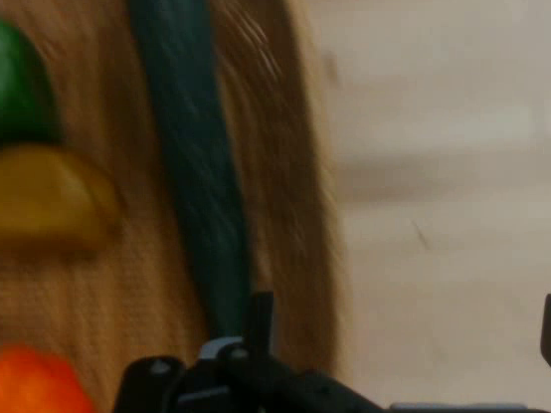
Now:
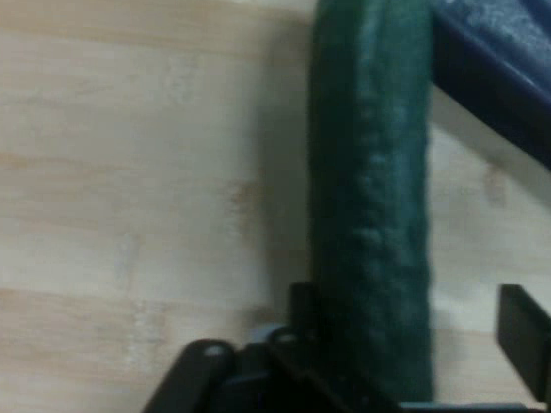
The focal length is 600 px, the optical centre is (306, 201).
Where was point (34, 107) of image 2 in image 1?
[452, 34]
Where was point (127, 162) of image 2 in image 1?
[521, 51]
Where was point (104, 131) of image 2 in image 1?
[500, 37]
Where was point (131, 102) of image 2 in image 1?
[511, 14]
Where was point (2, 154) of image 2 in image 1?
[443, 66]
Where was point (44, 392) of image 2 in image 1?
[516, 194]
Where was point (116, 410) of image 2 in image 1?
out of view
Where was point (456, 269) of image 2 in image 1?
out of view
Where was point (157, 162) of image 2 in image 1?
[540, 46]
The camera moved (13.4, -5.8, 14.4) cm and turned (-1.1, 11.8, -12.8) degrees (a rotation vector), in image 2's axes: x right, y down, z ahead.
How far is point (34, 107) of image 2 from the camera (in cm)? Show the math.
Match in image 1: (452, 34)
Lens distortion: small
With the camera's turn undone = (452, 34) rotated by (1.1, -11.8, 12.8) degrees = (360, 49)
Shift in x = 360 - 34 = 326 px
Pixels from centre = 360 - 306 = 54 px
Depth = (focal length × move right - pixels from centre × move ahead) / shift = (600 × 13.4 - 54 × 14.4) / 326 = (8040 - 777.6) / 326 = 7262.4 / 326 = 22.3 cm
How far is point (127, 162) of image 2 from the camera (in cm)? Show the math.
Match in image 1: (521, 51)
Lens distortion: small
With the camera's turn undone = (521, 51) rotated by (1.1, -11.8, 12.8) degrees = (418, 83)
Shift in x = 418 - 127 = 291 px
Pixels from centre = 418 - 306 = 112 px
Depth = (focal length × move right - pixels from centre × move ahead) / shift = (600 × 13.4 - 112 × 14.4) / 291 = (8040 - 1612.8) / 291 = 6427.2 / 291 = 22.1 cm
